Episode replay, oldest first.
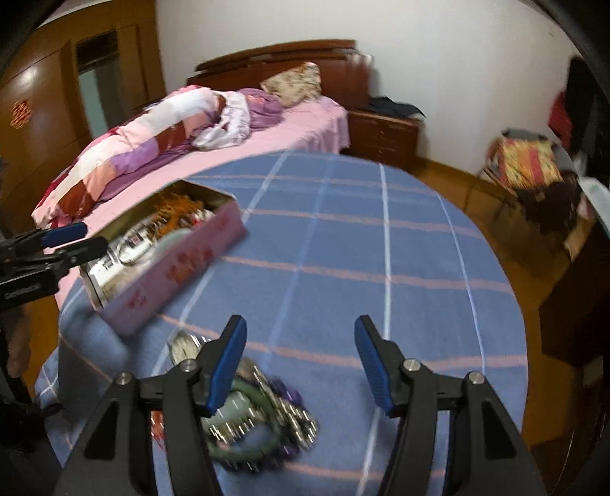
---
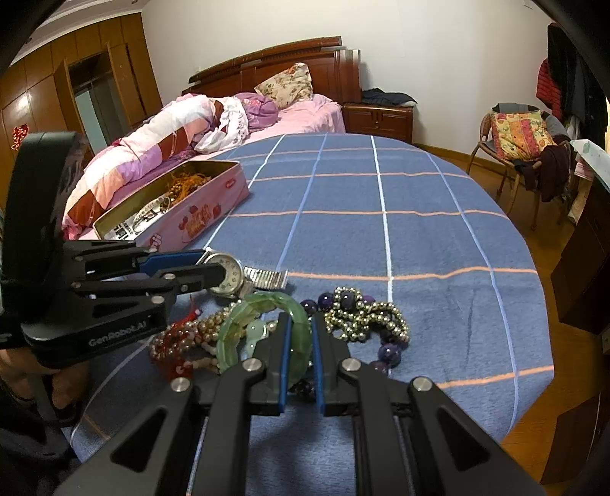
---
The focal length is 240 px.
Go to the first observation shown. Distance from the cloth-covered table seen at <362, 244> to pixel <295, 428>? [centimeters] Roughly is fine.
I get 19 cm.
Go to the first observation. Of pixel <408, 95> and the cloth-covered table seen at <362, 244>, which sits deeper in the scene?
The more distant is pixel <408, 95>.
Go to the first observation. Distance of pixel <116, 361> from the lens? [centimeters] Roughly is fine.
The depth is 16 cm.
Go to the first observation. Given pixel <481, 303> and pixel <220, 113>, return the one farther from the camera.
Farther: pixel <220, 113>
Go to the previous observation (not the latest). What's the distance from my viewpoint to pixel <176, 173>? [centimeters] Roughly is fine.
I'd say 80 cm.
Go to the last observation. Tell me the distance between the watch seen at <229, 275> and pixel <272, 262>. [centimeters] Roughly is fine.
Around 5 cm.
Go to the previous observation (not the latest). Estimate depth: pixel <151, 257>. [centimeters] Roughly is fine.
Roughly 24 cm from the viewpoint.
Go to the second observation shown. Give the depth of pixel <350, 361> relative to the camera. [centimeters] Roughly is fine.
Close to 8 cm.
